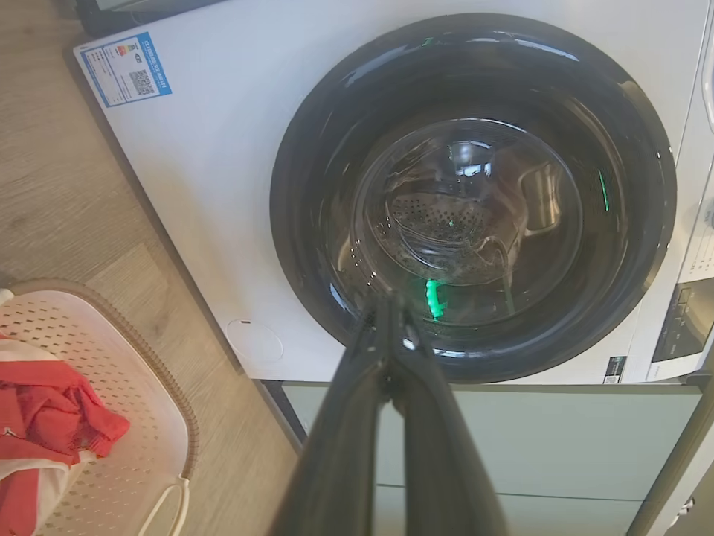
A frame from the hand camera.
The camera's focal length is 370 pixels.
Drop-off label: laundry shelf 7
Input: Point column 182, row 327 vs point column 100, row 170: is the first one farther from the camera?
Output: Yes
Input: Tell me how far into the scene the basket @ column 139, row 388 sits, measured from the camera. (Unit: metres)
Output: The camera is separated from the basket @ column 139, row 388 by 0.439 m.
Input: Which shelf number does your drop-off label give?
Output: The label gives laundry shelf number 7.
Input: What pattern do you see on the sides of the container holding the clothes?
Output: Rows of small holes
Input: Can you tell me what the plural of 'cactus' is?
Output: Cacti or cactuses
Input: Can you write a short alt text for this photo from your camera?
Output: A gripper in front of a white front-loading washing machine, with a laundry basket on the floor beside it.
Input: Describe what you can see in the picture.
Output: I see a white washing machine with a dark round door, my gripper in front of it, and a pale basket holding red and white clothing on a wood-look floor.
